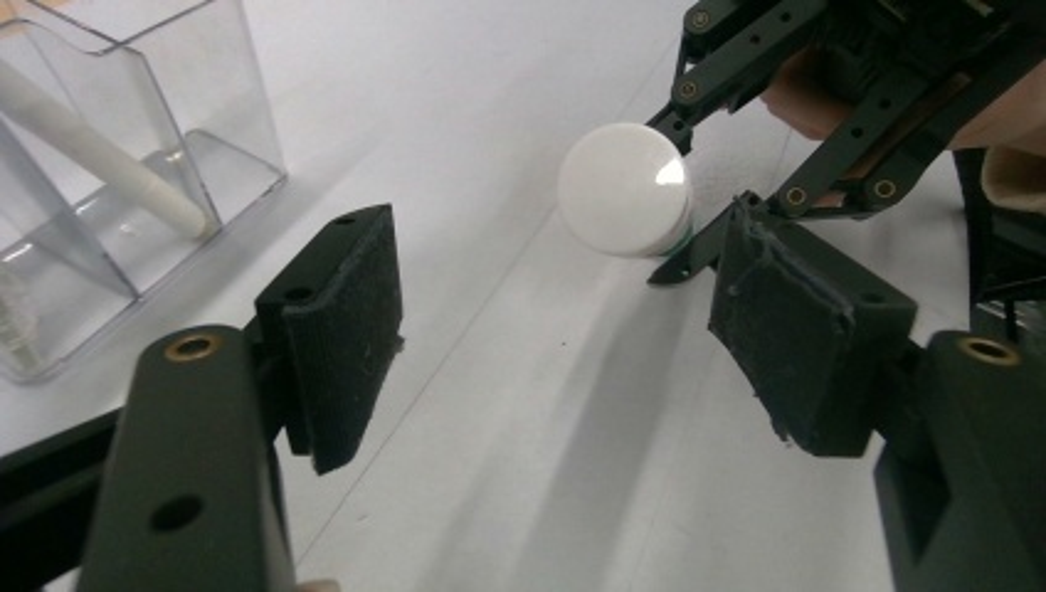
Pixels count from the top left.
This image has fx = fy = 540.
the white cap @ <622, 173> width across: 0.04 m
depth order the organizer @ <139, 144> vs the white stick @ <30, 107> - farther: the organizer
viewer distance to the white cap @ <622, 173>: 0.15 m
